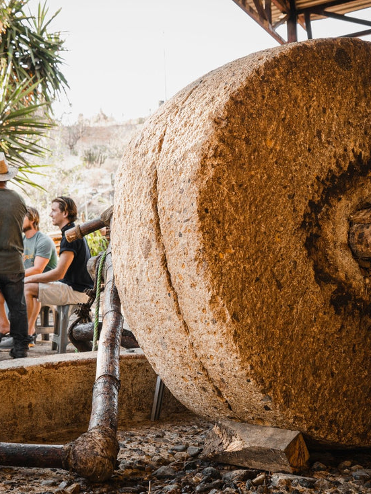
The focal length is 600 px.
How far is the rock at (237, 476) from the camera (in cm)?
165.6
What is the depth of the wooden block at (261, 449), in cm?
169.1
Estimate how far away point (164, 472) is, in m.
1.757
